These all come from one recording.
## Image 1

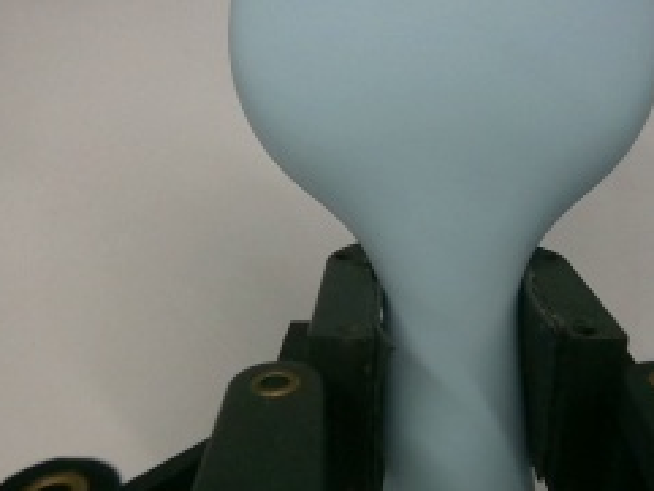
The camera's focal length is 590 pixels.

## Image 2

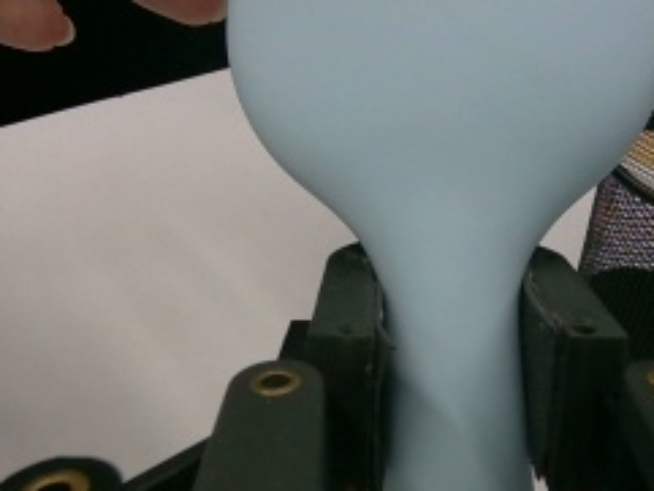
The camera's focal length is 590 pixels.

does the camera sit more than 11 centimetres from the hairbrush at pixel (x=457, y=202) Nope.
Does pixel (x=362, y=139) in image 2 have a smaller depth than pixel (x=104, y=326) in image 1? Yep.
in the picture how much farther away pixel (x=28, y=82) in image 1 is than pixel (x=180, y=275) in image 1 6.1 centimetres.
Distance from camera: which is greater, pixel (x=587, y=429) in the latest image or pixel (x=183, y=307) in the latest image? Pixel (x=183, y=307) in the latest image.
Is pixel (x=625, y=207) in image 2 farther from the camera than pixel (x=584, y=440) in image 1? Yep.
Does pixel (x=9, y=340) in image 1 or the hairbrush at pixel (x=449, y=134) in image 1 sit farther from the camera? Pixel (x=9, y=340) in image 1.
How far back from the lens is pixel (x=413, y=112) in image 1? 7.6 centimetres.
